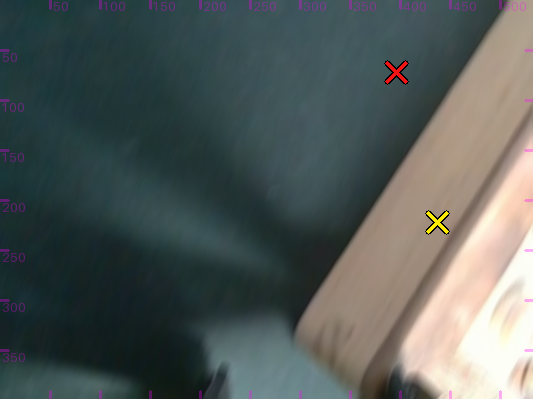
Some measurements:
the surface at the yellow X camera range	3.7 in
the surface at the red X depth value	3.8 in
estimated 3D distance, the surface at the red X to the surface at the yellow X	1.2 in
